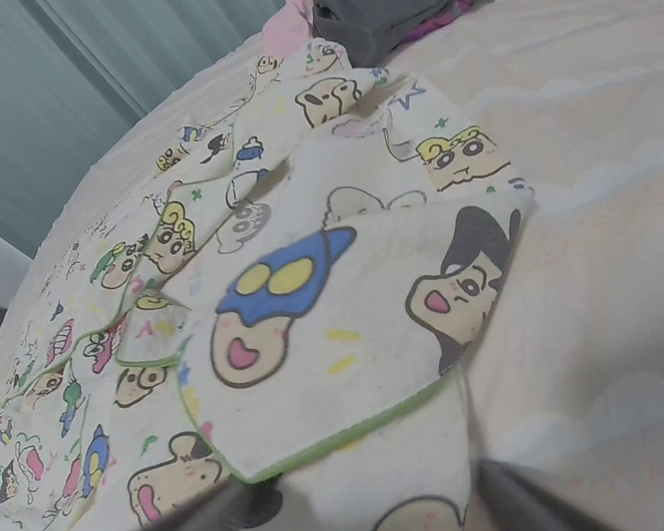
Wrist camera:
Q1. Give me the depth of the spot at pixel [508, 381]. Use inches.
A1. 2.6 inches.

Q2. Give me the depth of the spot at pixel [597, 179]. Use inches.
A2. 3.5 inches.

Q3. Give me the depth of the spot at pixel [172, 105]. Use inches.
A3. 30.2 inches.

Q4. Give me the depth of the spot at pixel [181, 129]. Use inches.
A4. 13.3 inches.

